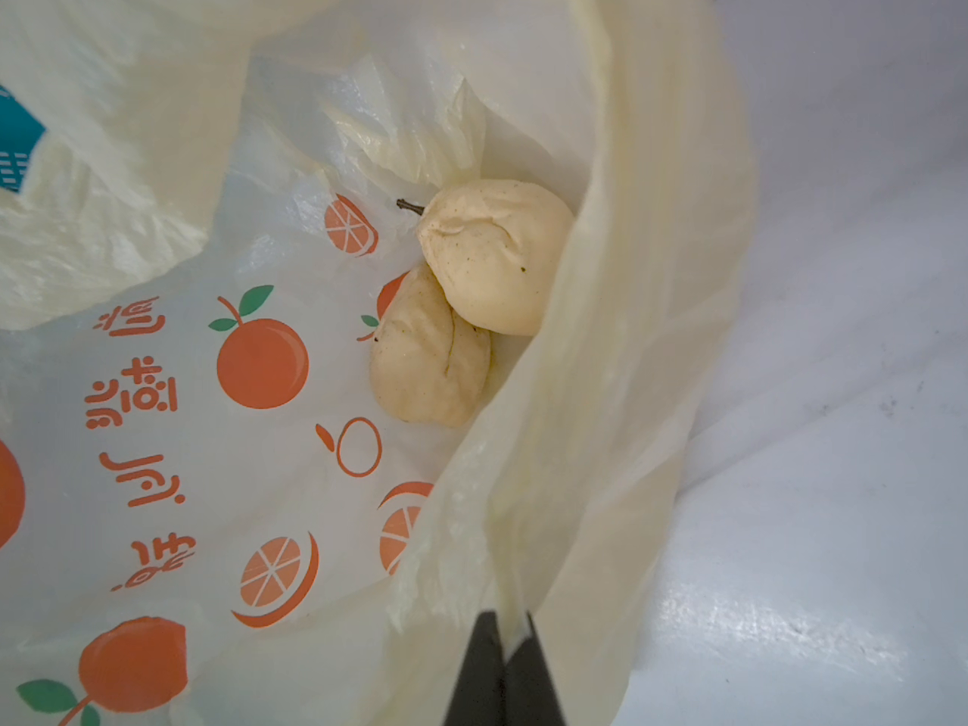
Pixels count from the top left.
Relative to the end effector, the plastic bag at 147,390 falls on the left.
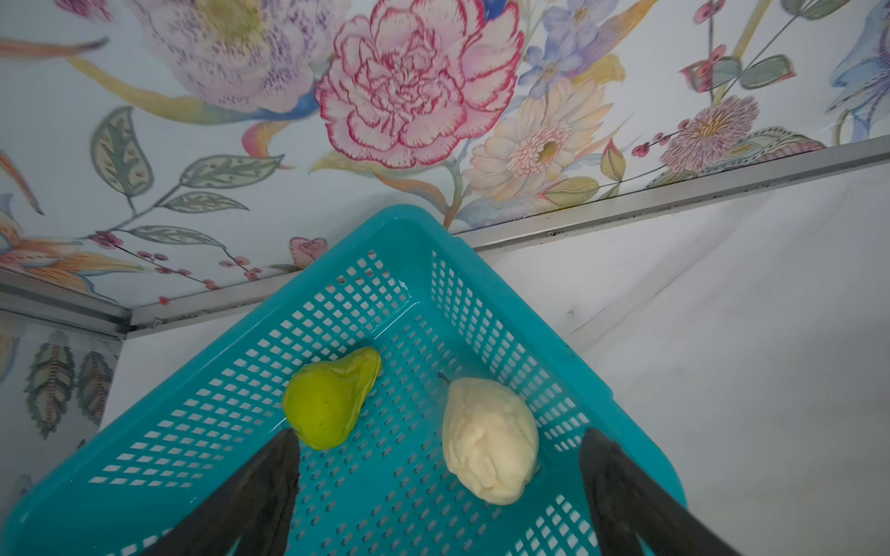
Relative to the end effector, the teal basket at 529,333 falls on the right.
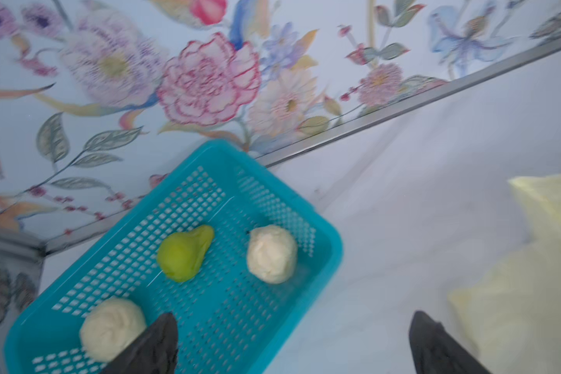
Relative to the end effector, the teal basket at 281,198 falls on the left.
